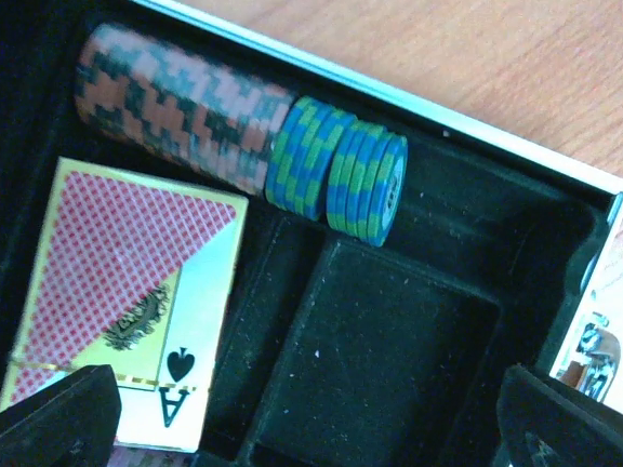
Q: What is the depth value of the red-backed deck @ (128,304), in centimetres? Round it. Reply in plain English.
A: Its depth is about 14 centimeters.
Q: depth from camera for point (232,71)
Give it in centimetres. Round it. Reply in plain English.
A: Estimated at 14 centimeters.
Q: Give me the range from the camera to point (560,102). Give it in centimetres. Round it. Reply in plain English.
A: About 18 centimeters from the camera.
